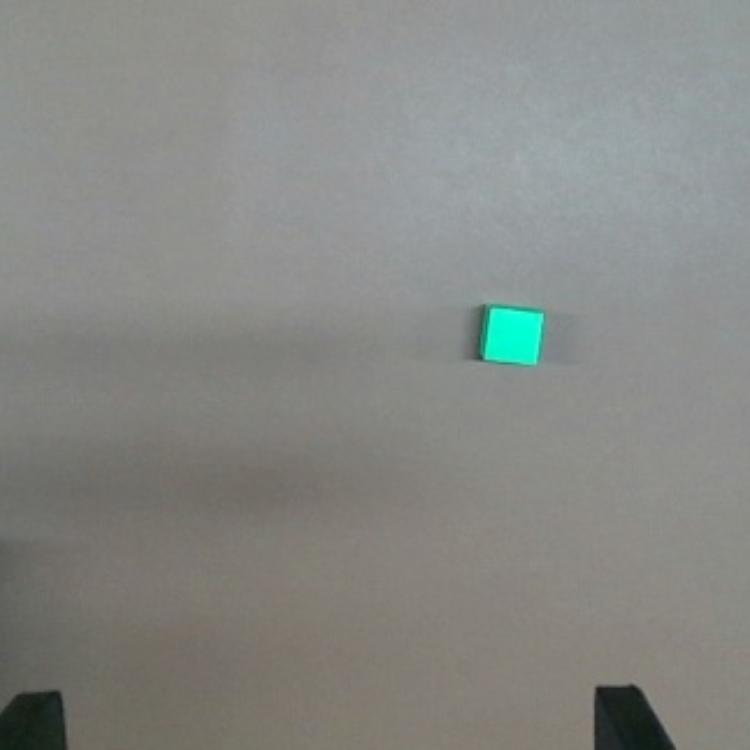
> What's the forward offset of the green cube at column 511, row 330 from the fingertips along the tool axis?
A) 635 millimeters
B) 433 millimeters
B)
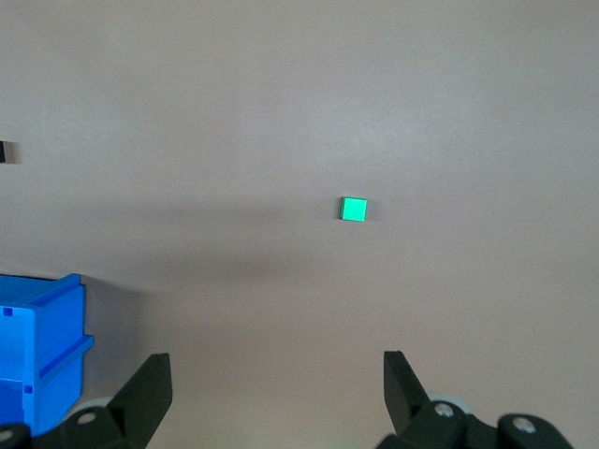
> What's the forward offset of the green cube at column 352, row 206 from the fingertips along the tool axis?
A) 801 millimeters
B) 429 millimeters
B)
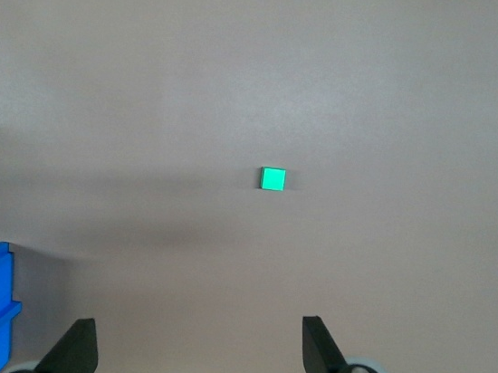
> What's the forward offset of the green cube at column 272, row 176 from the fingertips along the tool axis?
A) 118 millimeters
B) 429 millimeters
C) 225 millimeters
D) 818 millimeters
B)
